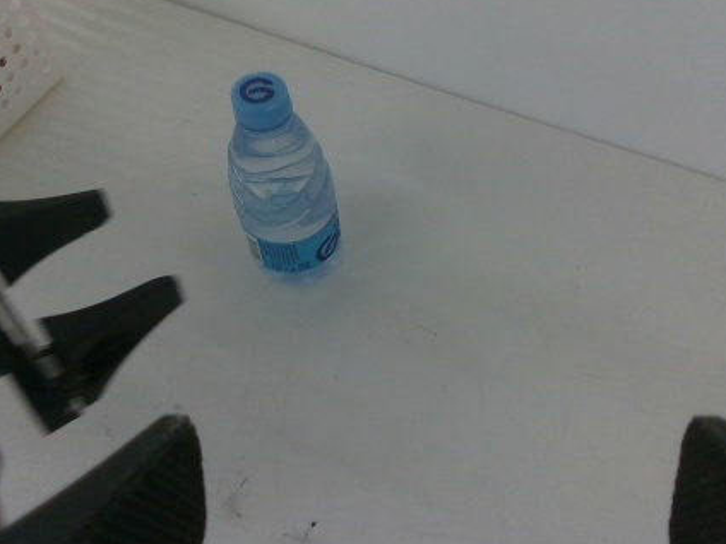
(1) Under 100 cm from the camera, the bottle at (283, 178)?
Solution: yes
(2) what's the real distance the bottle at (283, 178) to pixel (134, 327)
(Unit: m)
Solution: 0.128 m or so.
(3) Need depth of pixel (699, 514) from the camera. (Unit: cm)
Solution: It's 10.6 cm away.
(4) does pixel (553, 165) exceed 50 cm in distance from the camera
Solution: yes
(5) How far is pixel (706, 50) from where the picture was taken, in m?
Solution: It's roughly 0.520 m from the lens.
